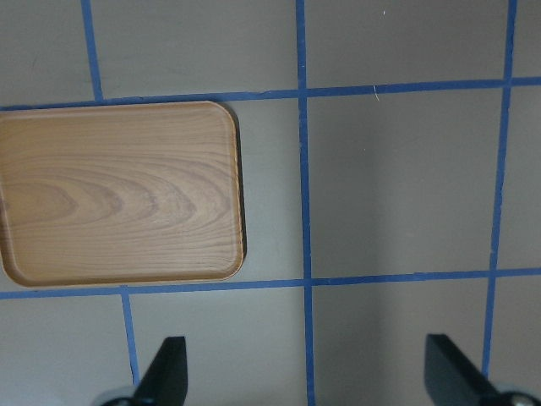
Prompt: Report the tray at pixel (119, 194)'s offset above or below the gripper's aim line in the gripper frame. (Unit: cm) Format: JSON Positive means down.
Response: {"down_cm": -3.5}

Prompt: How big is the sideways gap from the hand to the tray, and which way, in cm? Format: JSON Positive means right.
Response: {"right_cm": -20.3}

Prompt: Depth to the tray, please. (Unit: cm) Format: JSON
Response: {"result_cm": 48.6}

